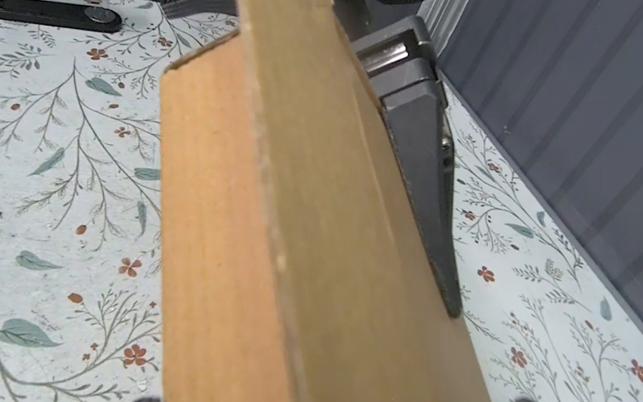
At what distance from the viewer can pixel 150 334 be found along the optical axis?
0.297 metres

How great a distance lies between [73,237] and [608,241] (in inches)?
20.73

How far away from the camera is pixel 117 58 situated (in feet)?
1.517

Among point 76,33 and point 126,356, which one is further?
point 76,33

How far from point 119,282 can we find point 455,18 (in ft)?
2.053

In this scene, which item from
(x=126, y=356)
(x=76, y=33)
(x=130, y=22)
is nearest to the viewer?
(x=126, y=356)

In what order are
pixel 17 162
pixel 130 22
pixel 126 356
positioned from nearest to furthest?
pixel 126 356 → pixel 17 162 → pixel 130 22

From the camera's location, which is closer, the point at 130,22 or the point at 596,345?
the point at 596,345

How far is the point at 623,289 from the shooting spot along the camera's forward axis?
0.518 metres

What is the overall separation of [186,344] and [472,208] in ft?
1.447

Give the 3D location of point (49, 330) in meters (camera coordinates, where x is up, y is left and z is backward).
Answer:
(-0.067, 0.152, -0.280)

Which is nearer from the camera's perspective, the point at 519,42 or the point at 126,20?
the point at 126,20

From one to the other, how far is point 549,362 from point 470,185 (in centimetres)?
19.3

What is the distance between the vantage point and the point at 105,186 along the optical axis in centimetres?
35.7

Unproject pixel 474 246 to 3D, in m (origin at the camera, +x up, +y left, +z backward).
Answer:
(-0.039, -0.144, -0.456)

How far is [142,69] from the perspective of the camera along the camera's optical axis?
464mm

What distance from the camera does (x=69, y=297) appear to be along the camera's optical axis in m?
0.295

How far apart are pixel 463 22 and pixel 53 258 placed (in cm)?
64.3

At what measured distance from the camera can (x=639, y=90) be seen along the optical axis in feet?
1.609

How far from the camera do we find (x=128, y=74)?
45.2 cm

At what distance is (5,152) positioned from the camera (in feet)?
1.138

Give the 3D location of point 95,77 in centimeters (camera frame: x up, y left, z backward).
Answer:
(10.6, 20.5, -43.2)

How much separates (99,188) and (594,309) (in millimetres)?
441
